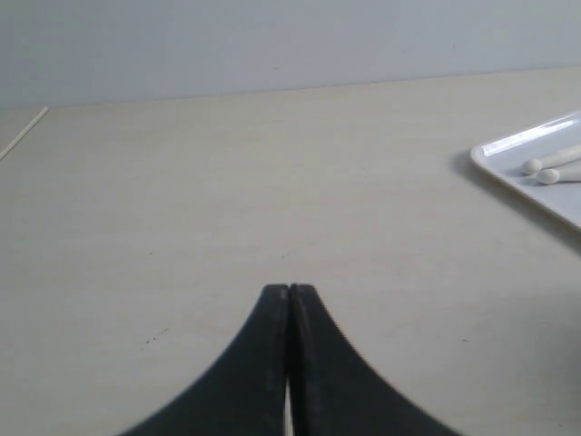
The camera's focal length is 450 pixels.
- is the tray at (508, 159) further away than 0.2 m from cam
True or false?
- true
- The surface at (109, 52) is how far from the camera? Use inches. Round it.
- 25 in
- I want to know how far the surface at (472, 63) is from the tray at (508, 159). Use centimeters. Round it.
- 24 cm
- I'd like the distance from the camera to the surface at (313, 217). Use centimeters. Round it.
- 42 cm
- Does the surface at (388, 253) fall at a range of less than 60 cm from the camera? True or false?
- true
